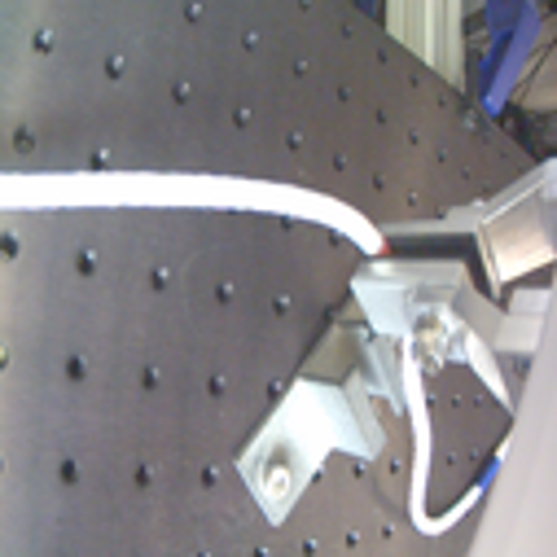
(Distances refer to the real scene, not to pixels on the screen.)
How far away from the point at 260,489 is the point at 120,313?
0.233 ft

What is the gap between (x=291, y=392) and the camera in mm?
177

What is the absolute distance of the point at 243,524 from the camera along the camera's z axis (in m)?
0.167

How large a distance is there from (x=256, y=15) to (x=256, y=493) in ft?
0.462

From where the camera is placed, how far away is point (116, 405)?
0.466ft

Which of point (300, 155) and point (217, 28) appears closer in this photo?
point (217, 28)

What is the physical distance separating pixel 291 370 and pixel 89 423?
79mm

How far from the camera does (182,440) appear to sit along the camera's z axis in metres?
0.155

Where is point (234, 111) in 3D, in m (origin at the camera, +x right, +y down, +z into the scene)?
(-0.016, -0.047, 0.171)

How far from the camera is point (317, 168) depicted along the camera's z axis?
19.3cm

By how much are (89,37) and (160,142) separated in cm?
3.7

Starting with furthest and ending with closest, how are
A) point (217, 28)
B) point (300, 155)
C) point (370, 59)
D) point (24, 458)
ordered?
point (370, 59) > point (300, 155) > point (217, 28) > point (24, 458)

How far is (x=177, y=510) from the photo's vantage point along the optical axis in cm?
15.3

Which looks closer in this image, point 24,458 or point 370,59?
point 24,458

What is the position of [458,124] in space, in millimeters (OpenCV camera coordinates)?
(106, -68, 258)

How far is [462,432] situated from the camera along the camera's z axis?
0.251m

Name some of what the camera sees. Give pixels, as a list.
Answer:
- cable (199, 195)

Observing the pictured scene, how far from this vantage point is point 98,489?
0.451 feet
